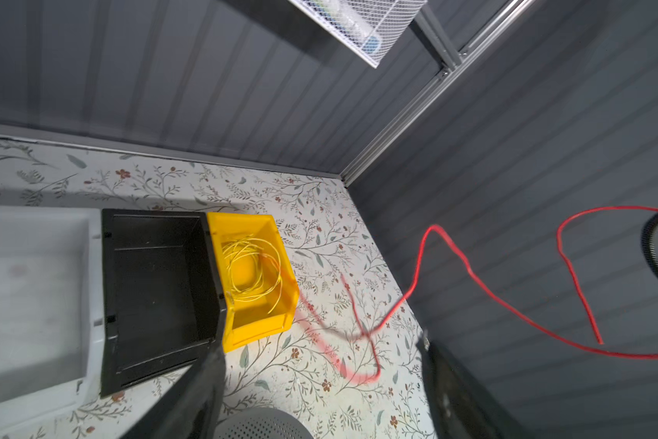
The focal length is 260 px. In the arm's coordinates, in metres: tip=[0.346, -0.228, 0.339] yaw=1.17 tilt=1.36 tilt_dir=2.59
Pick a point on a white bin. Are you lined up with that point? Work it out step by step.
White bin: pixel (28, 328)
Going straight down, the gripper lands: below the image
Offset right in the image ≈ -0.144 m
Offset up in the image ≈ 0.090 m
Image right, in the arm's axes = (cos(yaw), sin(yaw)) = (cos(1.17), sin(1.17)) = (0.390, 0.921)
Image up, in the arm's axes = (-sin(yaw), cos(yaw)) = (-0.921, 0.390)
Move = offset right · image right + offset up · image up = -0.144 · (0.390, 0.921) + 0.090 · (-0.921, 0.390) = (-0.139, -0.098) m
New position = tip + move = (0.346, -0.228) + (-0.139, -0.098) = (0.207, -0.326) m
Length of the move = √((-0.139)² + (-0.098)²) = 0.170 m
Lined up (within 0.02 m)? 0.170 ≥ 0.02, so no
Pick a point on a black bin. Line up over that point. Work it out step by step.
Black bin: pixel (165, 304)
Going straight down, the gripper lands: below the image
Offset right in the image ≈ -0.034 m
Offset up in the image ≈ 0.152 m
Image right, in the arm's axes = (cos(yaw), sin(yaw)) = (cos(1.17), sin(1.17)) = (0.390, 0.921)
Image up, in the arm's axes = (-sin(yaw), cos(yaw)) = (-0.921, 0.390)
Move = offset right · image right + offset up · image up = -0.034 · (0.390, 0.921) + 0.152 · (-0.921, 0.390) = (-0.153, 0.028) m
New position = tip + move = (0.346, -0.228) + (-0.153, 0.028) = (0.193, -0.200) m
Length of the move = √((-0.153)² + 0.028²) = 0.156 m
Lined up before moving (within 0.02 m)? 0.156 ≥ 0.02, so no
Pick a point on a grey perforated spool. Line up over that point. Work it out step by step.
Grey perforated spool: pixel (256, 423)
Going straight down, the gripper lands: below the image
Offset right in the image ≈ 0.100 m
Offset up in the image ≈ 0.034 m
Image right, in the arm's axes = (cos(yaw), sin(yaw)) = (cos(1.17), sin(1.17)) = (0.390, 0.921)
Image up, in the arm's axes = (-sin(yaw), cos(yaw)) = (-0.921, 0.390)
Move = offset right · image right + offset up · image up = 0.100 · (0.390, 0.921) + 0.034 · (-0.921, 0.390) = (0.008, 0.105) m
New position = tip + move = (0.346, -0.228) + (0.008, 0.105) = (0.354, -0.123) m
Length of the move = √(0.008² + 0.105²) = 0.105 m
Lined up before moving (within 0.02 m)? 0.105 ≥ 0.02, so no
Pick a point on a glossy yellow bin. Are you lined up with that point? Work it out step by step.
Glossy yellow bin: pixel (251, 323)
Going straight down, the gripper lands: below the image
Offset right in the image ≈ 0.078 m
Offset up in the image ≈ 0.143 m
Image right, in the arm's axes = (cos(yaw), sin(yaw)) = (cos(1.17), sin(1.17)) = (0.390, 0.921)
Image up, in the arm's axes = (-sin(yaw), cos(yaw)) = (-0.921, 0.390)
Move = offset right · image right + offset up · image up = 0.078 · (0.390, 0.921) + 0.143 · (-0.921, 0.390) = (-0.101, 0.128) m
New position = tip + move = (0.346, -0.228) + (-0.101, 0.128) = (0.245, -0.100) m
Length of the move = √((-0.101)² + 0.128²) = 0.163 m
Lined up (within 0.02 m)? 0.163 ≥ 0.02, so no
